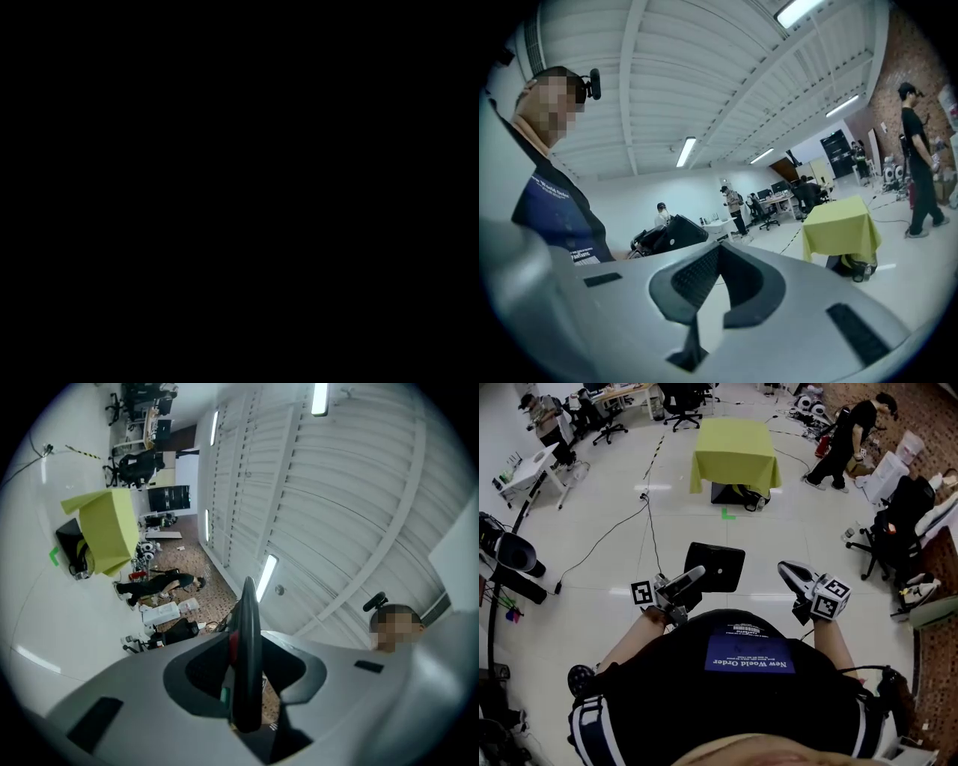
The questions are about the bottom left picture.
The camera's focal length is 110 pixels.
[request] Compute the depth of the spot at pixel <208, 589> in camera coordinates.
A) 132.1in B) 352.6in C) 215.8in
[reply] A
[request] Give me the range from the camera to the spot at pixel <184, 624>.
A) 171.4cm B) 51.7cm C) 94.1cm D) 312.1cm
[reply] A
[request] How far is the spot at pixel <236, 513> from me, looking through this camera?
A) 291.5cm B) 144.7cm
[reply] A
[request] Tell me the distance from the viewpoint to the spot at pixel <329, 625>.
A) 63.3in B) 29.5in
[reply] A
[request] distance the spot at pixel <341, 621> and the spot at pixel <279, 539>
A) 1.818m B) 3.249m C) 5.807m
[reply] A
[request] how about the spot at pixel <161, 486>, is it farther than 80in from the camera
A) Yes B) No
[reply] A
